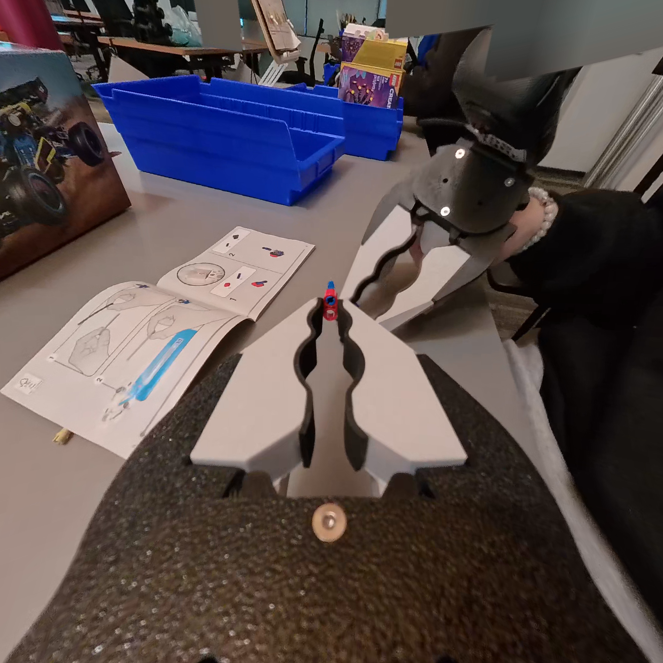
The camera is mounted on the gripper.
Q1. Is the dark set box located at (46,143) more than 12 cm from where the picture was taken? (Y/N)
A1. Y

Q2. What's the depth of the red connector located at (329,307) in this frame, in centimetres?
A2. 14.4 cm

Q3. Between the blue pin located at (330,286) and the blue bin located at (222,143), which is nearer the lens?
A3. the blue pin

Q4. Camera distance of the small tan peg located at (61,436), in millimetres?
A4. 160 mm

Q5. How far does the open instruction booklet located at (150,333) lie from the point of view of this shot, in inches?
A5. 7.7 in

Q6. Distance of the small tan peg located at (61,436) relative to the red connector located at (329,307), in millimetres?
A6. 171 mm

